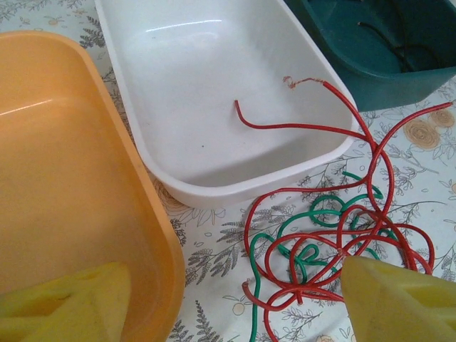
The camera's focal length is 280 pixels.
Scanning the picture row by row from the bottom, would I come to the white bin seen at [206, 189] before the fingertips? Nope.
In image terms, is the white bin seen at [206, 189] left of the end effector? Yep
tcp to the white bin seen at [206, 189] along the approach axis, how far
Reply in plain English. In the gripper's forward direction, the gap from the tips to the white bin seen at [206, 189] measures 7.4 cm.
